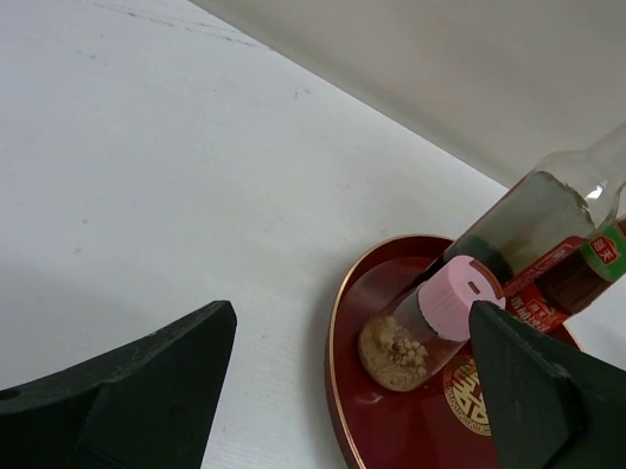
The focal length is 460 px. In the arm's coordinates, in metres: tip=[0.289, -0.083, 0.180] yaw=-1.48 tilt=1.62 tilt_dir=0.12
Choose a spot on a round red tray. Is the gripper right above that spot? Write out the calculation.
Round red tray: at (416, 448)
Going straight down, the gripper lands at: (198, 465)
Error right in the picture ≈ 0.147 m
Error up in the picture ≈ 0.036 m
Picture right, in the arm's axes = (cos(yaw), sin(yaw)) = (cos(-1.48), sin(-1.48)) = (0.091, -0.996)
Picture up, in the arm's axes = (-sin(yaw), cos(yaw)) = (0.996, 0.091)
Move = error right × picture right + error up × picture up = 0.147 × (0.091, -0.996) + 0.036 × (0.996, 0.091) = (0.049, -0.143) m
New position = tip + move = (0.289, -0.083) + (0.049, -0.143) = (0.338, -0.226) m
Length of the move = √(0.049² + (-0.143)²) = 0.151 m
Lined up (within 0.02 m)? 0.151 ≥ 0.02, so no
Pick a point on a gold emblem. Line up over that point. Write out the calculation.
Gold emblem: at (461, 384)
Going straight down, the gripper lands at: (198, 465)
Error right in the picture ≈ 0.197 m
Error up in the picture ≈ 0.098 m
Picture right, in the arm's axes = (cos(yaw), sin(yaw)) = (cos(-1.48), sin(-1.48)) = (0.091, -0.996)
Picture up, in the arm's axes = (-sin(yaw), cos(yaw)) = (0.996, 0.091)
Move = error right × picture right + error up × picture up = 0.197 × (0.091, -0.996) + 0.098 × (0.996, 0.091) = (0.116, -0.187) m
New position = tip + move = (0.289, -0.083) + (0.116, -0.187) = (0.405, -0.270) m
Length of the move = √(0.116² + (-0.187)²) = 0.220 m
Lined up to begin with (within 0.02 m)? 0.220 ≥ 0.02, so no
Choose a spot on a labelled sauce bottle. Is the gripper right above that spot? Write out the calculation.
Labelled sauce bottle: at (543, 218)
Going straight down, the gripper lands at: (198, 465)
Error right in the picture ≈ 0.154 m
Error up in the picture ≈ 0.143 m
Picture right, in the arm's axes = (cos(yaw), sin(yaw)) = (cos(-1.48), sin(-1.48)) = (0.091, -0.996)
Picture up, in the arm's axes = (-sin(yaw), cos(yaw)) = (0.996, 0.091)
Move = error right × picture right + error up × picture up = 0.154 × (0.091, -0.996) + 0.143 × (0.996, 0.091) = (0.156, -0.140) m
New position = tip + move = (0.289, -0.083) + (0.156, -0.140) = (0.445, -0.223) m
Length of the move = √(0.156² + (-0.140)²) = 0.210 m
Lined up (within 0.02 m)? 0.210 ≥ 0.02, so no
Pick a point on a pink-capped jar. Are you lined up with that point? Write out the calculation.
Pink-capped jar: at (419, 331)
Going straight down, the gripper lands at: (198, 465)
Error right in the picture ≈ 0.106 m
Error up in the picture ≈ 0.084 m
Picture right, in the arm's axes = (cos(yaw), sin(yaw)) = (cos(-1.48), sin(-1.48)) = (0.091, -0.996)
Picture up, in the arm's axes = (-sin(yaw), cos(yaw)) = (0.996, 0.091)
Move = error right × picture right + error up × picture up = 0.106 × (0.091, -0.996) + 0.084 × (0.996, 0.091) = (0.093, -0.098) m
New position = tip + move = (0.289, -0.083) + (0.093, -0.098) = (0.382, -0.181) m
Length of the move = √(0.093² + (-0.098)²) = 0.135 m
Lined up (within 0.02 m)? 0.135 ≥ 0.02, so no
